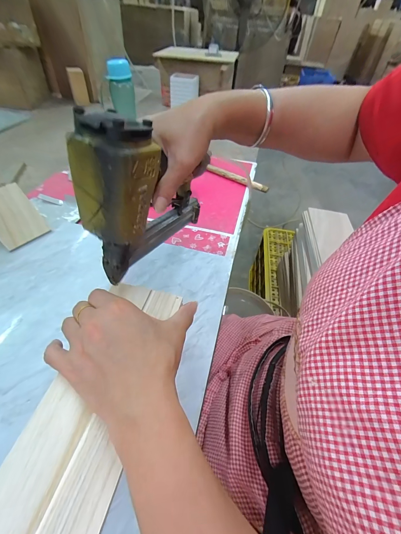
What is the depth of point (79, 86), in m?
1.17
